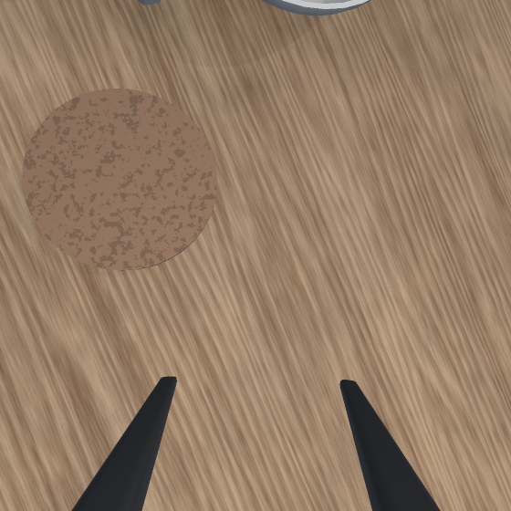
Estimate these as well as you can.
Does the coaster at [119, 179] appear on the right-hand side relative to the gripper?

nope

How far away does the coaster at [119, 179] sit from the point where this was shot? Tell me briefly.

Looks like 17.2 centimeters.

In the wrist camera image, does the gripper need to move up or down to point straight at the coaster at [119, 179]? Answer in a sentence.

I'd say up.

